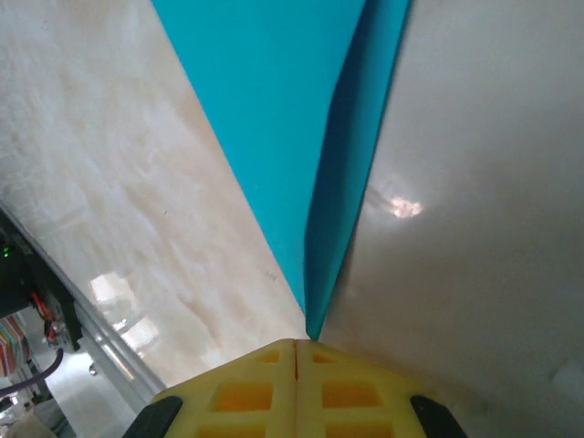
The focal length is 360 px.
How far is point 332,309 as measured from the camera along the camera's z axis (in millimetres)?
88

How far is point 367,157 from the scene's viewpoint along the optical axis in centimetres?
6.6

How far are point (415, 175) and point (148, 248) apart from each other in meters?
0.12

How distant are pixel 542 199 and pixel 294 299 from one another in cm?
6.2

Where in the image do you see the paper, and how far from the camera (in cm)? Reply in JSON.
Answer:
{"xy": [274, 109], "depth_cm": 7.7}

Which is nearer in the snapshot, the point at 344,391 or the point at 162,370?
the point at 344,391

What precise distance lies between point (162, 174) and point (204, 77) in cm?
4.4

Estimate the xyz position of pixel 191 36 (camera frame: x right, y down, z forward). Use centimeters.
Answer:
(-2.5, -4.5, 8.7)

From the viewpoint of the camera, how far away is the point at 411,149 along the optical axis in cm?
6.1

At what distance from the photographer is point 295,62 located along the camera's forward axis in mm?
70

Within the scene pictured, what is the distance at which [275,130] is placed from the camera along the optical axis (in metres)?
0.08

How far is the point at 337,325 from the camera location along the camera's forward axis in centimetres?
8.8

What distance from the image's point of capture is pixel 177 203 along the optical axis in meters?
0.12

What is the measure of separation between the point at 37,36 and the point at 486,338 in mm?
196

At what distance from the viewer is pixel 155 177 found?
4.90 inches

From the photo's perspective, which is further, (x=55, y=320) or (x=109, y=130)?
(x=55, y=320)

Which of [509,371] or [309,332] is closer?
[509,371]

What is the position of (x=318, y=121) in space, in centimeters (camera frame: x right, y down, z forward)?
(0.5, -2.0, 7.0)
